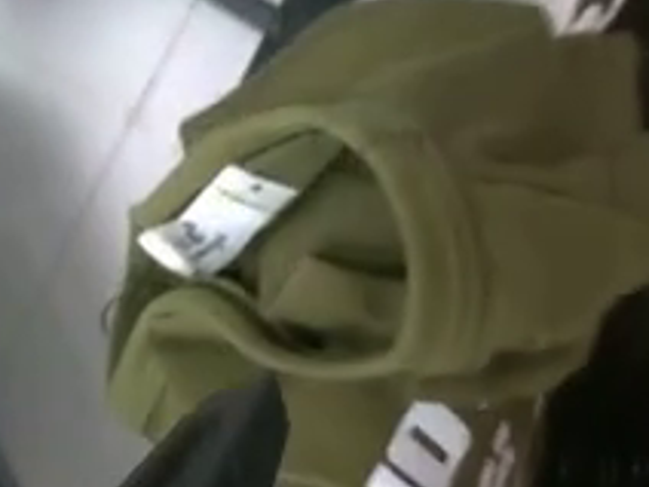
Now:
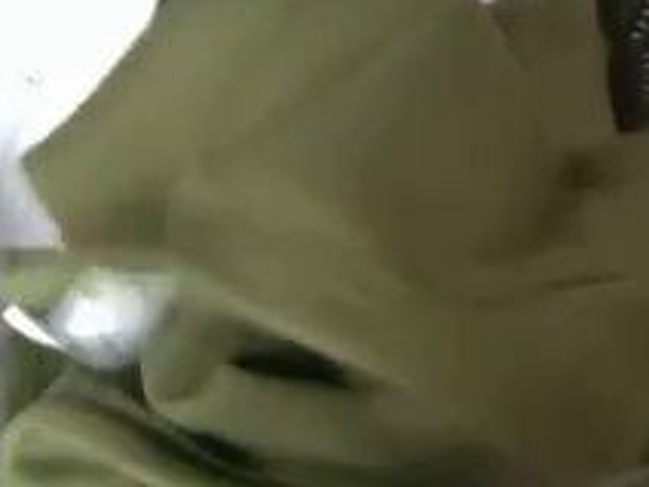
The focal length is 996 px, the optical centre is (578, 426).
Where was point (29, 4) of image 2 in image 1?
[139, 54]
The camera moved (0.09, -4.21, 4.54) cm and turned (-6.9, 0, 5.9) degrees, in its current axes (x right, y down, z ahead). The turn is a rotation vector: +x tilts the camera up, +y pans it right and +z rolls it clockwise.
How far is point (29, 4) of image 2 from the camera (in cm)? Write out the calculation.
In image 1: (139, 54)
Lens distortion: too large to triangulate
Estimated depth ≈ 51.2 cm
